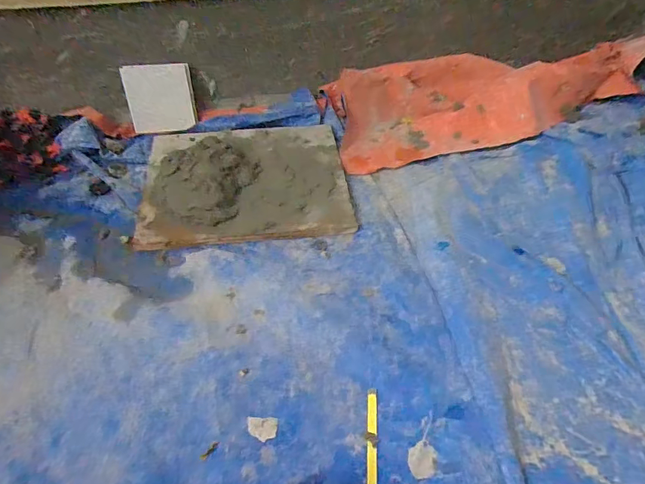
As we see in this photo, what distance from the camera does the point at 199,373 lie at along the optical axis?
0.656m

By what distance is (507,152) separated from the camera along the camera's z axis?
3.159 ft

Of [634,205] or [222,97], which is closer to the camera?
[634,205]

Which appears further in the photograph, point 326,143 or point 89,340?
point 326,143

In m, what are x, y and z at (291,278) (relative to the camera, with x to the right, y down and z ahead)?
(-0.055, 0.065, 0.744)

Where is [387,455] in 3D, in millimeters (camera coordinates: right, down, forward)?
(90, 294, 585)

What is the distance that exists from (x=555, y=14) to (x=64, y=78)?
1204 millimetres

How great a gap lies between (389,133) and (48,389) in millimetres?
847

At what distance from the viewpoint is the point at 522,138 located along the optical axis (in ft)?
3.204

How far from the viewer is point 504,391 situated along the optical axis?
2.067ft

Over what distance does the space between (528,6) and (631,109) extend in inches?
14.29

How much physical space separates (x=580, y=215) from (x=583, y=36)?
1.850ft

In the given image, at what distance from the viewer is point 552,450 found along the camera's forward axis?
59.5 cm

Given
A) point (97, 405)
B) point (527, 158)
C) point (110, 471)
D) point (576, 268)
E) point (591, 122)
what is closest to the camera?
point (110, 471)

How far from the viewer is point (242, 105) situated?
1121 mm

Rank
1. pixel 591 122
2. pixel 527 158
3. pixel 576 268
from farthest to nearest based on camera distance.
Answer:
pixel 591 122
pixel 527 158
pixel 576 268

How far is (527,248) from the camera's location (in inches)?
31.88

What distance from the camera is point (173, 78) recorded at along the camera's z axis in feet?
3.409

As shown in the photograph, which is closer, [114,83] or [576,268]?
[576,268]

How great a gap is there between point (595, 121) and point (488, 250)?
552 mm

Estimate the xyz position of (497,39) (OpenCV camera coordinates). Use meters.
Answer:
(0.459, -0.532, 1.113)

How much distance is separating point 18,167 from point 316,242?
0.735 metres

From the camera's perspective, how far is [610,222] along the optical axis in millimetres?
830
